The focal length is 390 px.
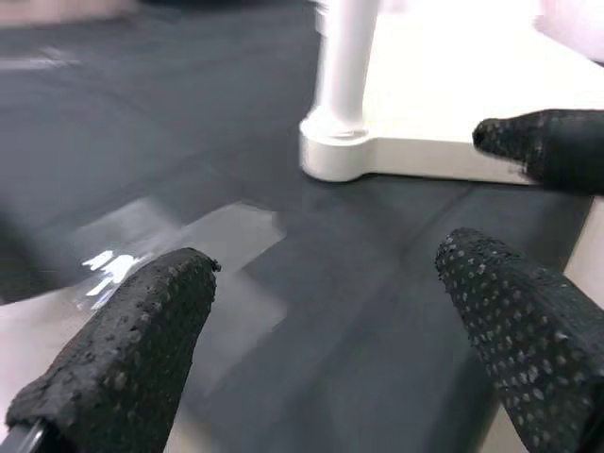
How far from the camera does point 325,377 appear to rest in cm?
22.3

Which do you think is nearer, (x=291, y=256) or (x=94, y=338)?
(x=94, y=338)

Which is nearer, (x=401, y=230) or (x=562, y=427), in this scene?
(x=562, y=427)

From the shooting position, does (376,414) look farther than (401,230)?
No

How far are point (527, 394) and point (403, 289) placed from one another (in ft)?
0.67

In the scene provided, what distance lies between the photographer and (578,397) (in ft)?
0.19

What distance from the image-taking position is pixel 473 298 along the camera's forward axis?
0.08 meters

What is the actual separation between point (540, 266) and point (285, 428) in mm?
166

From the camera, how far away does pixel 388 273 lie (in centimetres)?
27.9

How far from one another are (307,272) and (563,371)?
21.8 cm

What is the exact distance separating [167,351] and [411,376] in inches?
7.48

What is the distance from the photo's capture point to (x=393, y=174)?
0.37 metres

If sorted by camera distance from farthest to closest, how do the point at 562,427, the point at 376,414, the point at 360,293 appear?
the point at 360,293
the point at 376,414
the point at 562,427

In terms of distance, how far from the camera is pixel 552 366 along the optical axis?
0.06m

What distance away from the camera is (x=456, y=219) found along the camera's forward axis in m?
0.33

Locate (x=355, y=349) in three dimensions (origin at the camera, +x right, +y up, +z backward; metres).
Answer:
(0.031, -0.077, -0.236)

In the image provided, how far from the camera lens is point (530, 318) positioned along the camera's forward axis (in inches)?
2.63

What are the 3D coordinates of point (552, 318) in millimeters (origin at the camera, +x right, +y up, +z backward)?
(41, -16, -63)

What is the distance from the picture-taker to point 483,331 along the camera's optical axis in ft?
0.26

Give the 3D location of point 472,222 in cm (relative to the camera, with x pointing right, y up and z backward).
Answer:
(14.4, 0.2, -32.7)

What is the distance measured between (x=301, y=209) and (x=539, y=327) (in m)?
0.27

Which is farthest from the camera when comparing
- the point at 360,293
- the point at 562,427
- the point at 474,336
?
the point at 360,293
